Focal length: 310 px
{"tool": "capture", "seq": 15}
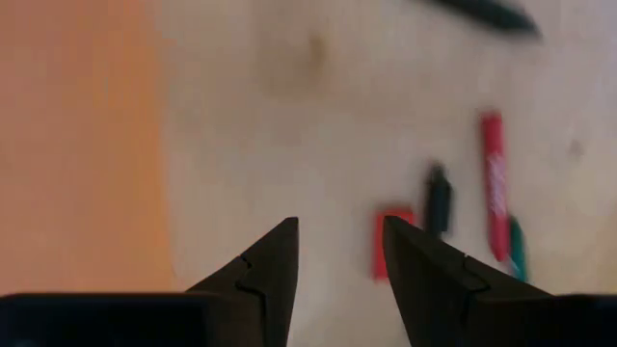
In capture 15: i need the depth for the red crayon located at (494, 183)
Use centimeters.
15.7 cm.

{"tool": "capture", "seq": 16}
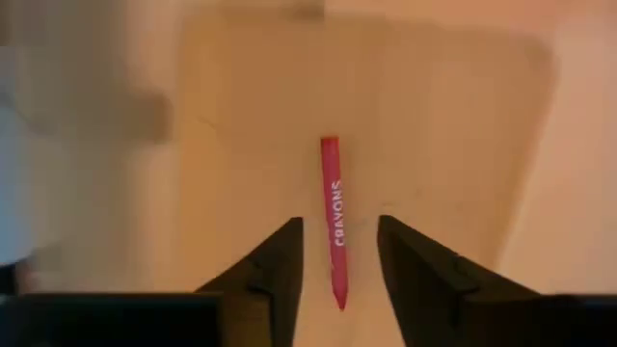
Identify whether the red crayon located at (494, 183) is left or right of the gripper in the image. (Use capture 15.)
Right.

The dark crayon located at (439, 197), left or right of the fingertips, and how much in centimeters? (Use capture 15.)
Right: 5.3 cm.

